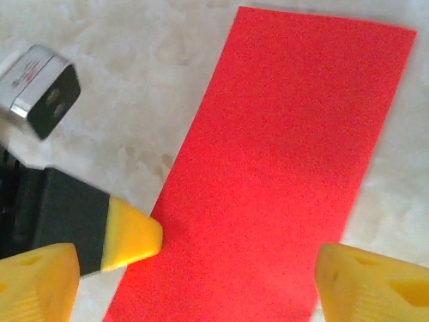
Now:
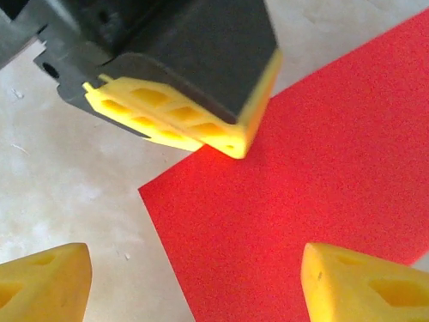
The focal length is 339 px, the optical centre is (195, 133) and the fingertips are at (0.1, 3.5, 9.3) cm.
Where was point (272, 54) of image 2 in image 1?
[108, 199]
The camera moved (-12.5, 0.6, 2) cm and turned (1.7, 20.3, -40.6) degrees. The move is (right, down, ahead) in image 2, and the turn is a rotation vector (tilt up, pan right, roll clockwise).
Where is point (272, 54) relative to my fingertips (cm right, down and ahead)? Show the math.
Same point in image 1: (108, 199)
Lens distortion: small
Corrected for the turn = (108, 199) rotated by (-1.7, -20.3, 40.6) degrees = (-62, 89)
Parallax in x = -62 - 272 = -334 px
Pixels from centre = -62 - 195 = -257 px
Depth = (focal length × move right - pixels from centre × move ahead) / parallax = (339 × (-12.5) - (-257) × 2) / (-334) = (-4237.5 - (-514)) / (-334) = -3723.5 / (-334) = 11.1 cm
Right of the camera = (x - centre x) × depth / focal length = (272 - 195) × 11.1 / 339 = 2.5 cm
Down from the camera = (y - centre y) × depth / focal length = (54 - 133) × 11.1 / 339 = -2.6 cm
Offset = (right, down, depth) - fingertips = (2.5, -2.6, 11.1) - (0.1, 3.5, 9.3) = (2.4, -6.1, 1.8) cm
Is that point where the fingertips would close? no
